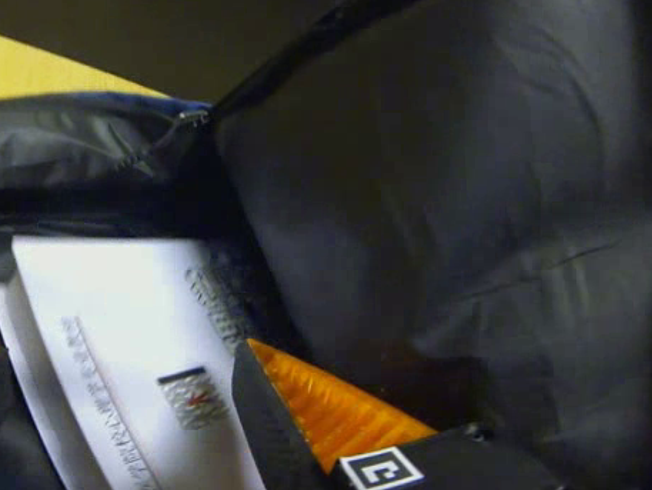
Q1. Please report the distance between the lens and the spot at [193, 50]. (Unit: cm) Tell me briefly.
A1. The spot at [193, 50] sits about 38.3 cm away.

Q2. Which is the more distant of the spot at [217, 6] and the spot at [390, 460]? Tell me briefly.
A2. Farther: the spot at [217, 6]

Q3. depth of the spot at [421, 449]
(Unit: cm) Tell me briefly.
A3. Estimated at 9.1 cm.

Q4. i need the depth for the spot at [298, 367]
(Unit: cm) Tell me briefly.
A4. Around 14.3 cm.

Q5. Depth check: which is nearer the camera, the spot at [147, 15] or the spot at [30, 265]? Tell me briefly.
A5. The spot at [30, 265] is nearer the lens.

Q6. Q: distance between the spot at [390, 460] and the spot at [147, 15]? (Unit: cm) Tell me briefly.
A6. roughly 40.9 cm

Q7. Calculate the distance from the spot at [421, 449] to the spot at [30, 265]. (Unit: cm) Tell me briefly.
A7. I get 13.3 cm.

